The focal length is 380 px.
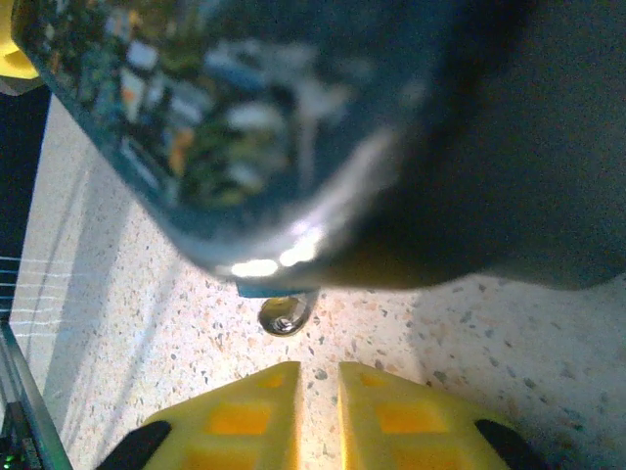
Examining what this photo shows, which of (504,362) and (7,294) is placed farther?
(7,294)

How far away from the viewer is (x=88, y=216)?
29.4 centimetres

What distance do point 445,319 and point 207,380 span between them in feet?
0.339

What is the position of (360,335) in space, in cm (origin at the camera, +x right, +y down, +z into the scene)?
(1.2, 2.6, 10.3)

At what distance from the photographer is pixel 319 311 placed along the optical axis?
114 millimetres

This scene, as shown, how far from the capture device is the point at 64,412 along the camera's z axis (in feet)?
0.904

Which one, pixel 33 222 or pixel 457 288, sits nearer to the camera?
pixel 457 288

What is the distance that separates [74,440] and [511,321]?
0.288 meters

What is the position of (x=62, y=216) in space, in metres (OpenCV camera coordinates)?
(-0.236, -0.021, 0.355)

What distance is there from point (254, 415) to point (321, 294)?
48 millimetres

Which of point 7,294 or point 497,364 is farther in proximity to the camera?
point 7,294

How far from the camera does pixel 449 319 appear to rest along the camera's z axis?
0.086m

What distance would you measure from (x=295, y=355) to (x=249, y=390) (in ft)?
0.145

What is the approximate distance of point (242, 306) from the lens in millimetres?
141

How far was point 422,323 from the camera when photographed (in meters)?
0.091

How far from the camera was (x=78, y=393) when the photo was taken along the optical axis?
25.9 cm

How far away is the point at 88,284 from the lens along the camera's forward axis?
27.2cm

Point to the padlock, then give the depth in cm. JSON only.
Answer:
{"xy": [284, 315], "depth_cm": 12.2}
